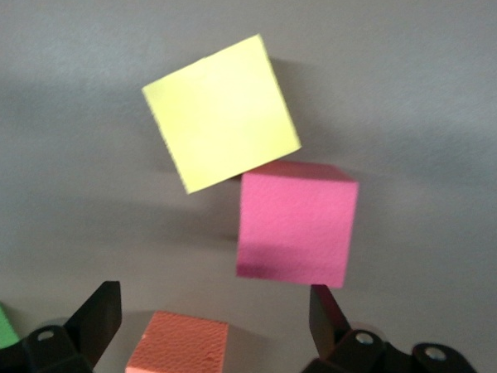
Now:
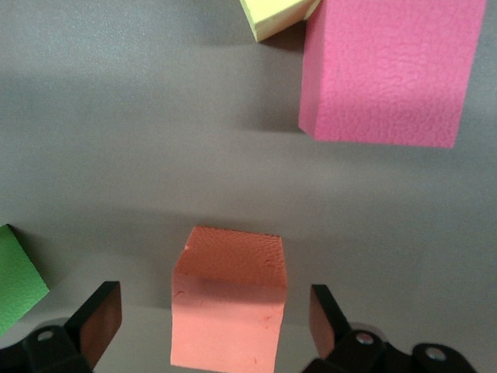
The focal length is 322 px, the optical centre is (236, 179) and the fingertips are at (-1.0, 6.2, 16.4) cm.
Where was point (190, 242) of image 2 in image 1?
[148, 331]
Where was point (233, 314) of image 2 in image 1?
out of view
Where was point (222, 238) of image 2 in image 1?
[177, 325]
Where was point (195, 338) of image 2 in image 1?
out of view
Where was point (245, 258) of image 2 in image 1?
[190, 350]
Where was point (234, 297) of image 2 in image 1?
out of view
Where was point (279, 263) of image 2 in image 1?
[218, 355]
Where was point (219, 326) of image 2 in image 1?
out of view
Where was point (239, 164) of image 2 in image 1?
[191, 267]
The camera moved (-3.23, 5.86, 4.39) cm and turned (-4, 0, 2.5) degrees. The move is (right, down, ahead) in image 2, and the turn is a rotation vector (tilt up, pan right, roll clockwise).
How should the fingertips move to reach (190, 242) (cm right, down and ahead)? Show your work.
Same point in image 1: (148, 331)
Lens distortion: small
Without the rotation = (148, 331) rotated by (4, 0, -2.5) degrees = (157, 308)
Disparity in y = 308 - 242 = 66 px
Pixels from centre = 308 - 179 = 129 px
Depth = (focal length * move down - pixels from centre * move ahead) / disparity = (322 * 5.86 - 129 * 4.39) / 66 = (1886.92 - 566.31) / 66 = 1320.61 / 66 = 20.0 cm
Right of the camera = (x - centre x) * depth / focal length = (190 - 236) * 20.0 / 322 = -2.9 cm
Down from the camera = (y - centre y) * depth / focal length = (242 - 179) * 20.0 / 322 = 3.9 cm
From the fingertips = (right, down, depth) - fingertips = (-2.9, 3.9, 20.0) - (-1.0, 6.2, 16.4) = (-1.9, -2.3, 3.6) cm
Would closing now pinch that exact spot? no
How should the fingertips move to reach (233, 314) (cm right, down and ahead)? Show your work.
Same point in image 1: out of view, so can't triangulate
Depth: about 16.7 cm
Right of the camera = (x - centre x) * depth / focal length = (233 - 236) * 16.7 / 322 = -0.2 cm
Down from the camera = (y - centre y) * depth / focal length = (314 - 179) * 16.7 / 322 = 7.0 cm
From the fingertips = (right, down, depth) - fingertips = (-0.2, 7.0, 16.7) - (-1.0, 6.2, 16.4) = (0.8, 0.8, 0.3) cm
Would closing now pinch that exact spot? yes
